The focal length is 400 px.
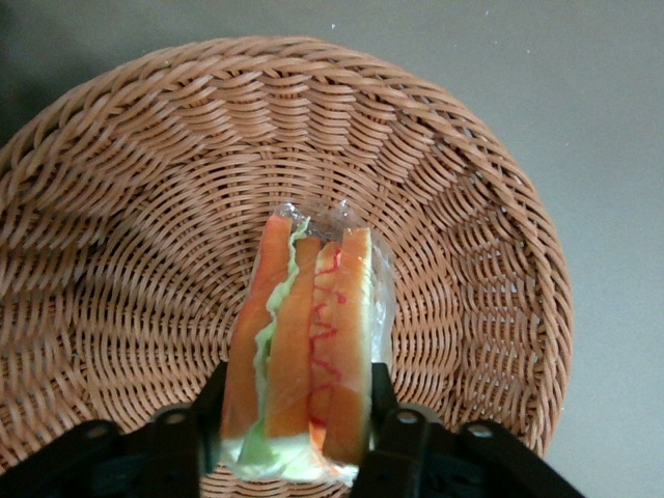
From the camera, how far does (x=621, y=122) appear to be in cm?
24.8

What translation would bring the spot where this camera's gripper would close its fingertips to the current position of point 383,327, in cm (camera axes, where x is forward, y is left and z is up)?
(2.9, -3.5, 1.8)

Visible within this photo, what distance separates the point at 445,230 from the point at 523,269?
4.6 centimetres

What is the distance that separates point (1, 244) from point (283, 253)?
0.389 feet

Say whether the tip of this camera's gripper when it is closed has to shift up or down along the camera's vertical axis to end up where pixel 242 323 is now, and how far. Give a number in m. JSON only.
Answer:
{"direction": "up", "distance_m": 0.028}

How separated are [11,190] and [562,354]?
25.6 centimetres

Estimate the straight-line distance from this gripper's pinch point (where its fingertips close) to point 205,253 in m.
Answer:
0.09

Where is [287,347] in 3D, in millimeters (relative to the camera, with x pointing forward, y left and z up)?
(135, 16, -31)

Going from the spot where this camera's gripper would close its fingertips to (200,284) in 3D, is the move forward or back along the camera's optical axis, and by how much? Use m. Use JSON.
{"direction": "forward", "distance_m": 0.049}

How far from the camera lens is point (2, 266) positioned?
0.17 metres

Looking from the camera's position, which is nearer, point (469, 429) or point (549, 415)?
point (469, 429)

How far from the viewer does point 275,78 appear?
17.1cm

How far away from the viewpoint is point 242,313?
0.15 metres

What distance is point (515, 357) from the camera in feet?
0.70

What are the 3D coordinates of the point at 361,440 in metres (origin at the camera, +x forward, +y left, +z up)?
(0.120, -0.008, -0.055)

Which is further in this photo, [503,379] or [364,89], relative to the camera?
[503,379]

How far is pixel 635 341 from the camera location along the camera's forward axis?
27.6cm

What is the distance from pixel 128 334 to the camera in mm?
212

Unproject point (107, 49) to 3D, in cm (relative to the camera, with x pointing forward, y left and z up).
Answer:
(20.3, 11.6, 10.4)

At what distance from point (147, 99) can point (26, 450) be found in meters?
0.18

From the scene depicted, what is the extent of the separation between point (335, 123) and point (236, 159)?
0.06 m

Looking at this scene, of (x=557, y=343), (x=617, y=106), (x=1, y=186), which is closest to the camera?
(x=1, y=186)

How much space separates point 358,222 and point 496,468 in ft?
0.46

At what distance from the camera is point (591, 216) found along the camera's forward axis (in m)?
0.26

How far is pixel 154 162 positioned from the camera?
197mm

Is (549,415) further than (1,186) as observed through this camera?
Yes

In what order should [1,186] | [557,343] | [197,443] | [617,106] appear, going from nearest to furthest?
1. [197,443]
2. [1,186]
3. [557,343]
4. [617,106]
